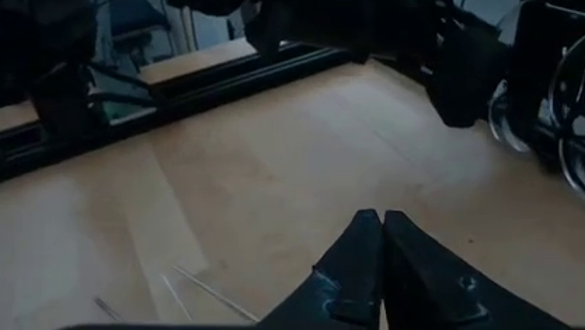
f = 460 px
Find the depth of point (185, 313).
31.3 centimetres
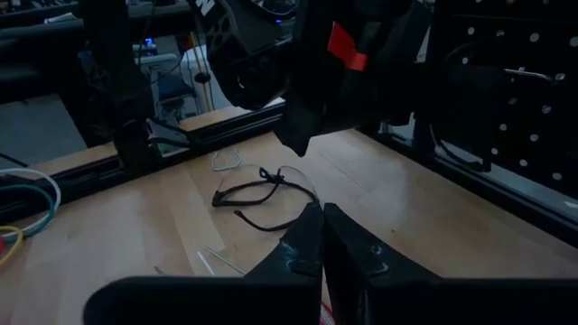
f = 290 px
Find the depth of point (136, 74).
41.8 centimetres
